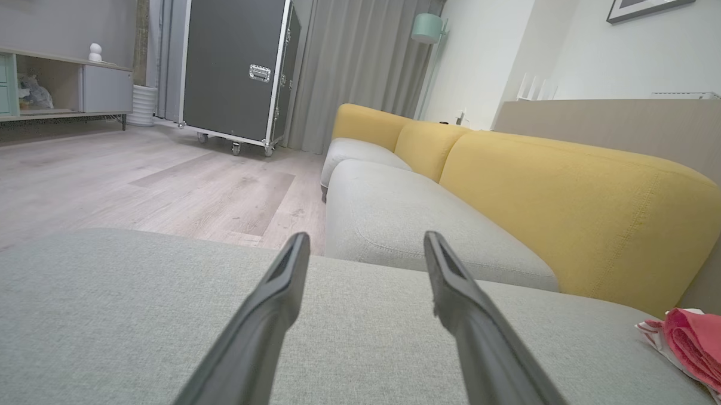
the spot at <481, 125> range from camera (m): 2.0
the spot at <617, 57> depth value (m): 1.4
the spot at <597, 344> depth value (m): 0.4
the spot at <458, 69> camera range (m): 2.6
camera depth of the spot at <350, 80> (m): 3.5
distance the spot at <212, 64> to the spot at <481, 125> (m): 2.0
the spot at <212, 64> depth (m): 2.3
